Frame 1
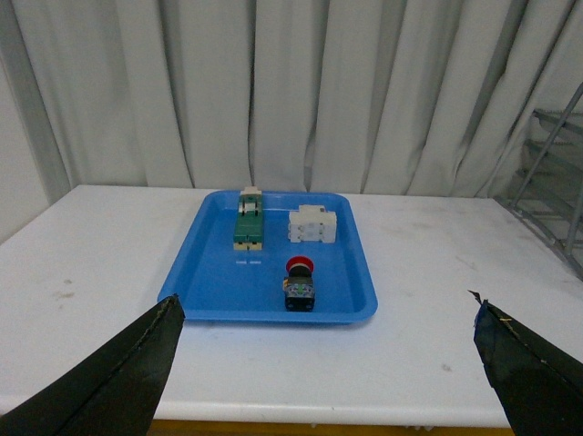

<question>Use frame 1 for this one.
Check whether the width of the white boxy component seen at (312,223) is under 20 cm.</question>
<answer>yes</answer>
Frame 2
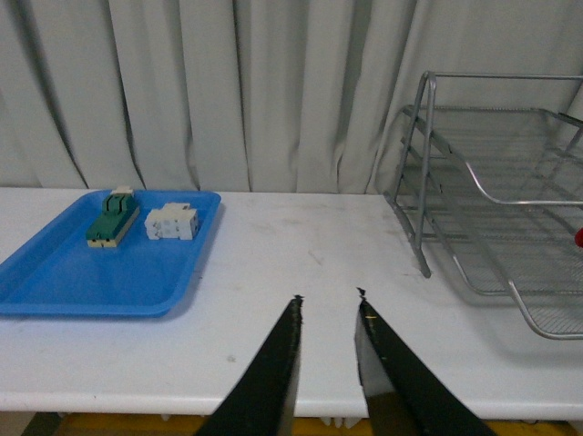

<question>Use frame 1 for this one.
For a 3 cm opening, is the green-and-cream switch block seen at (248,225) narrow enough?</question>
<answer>no</answer>
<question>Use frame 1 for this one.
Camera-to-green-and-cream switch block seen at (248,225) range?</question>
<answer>approximately 58.1 cm</answer>
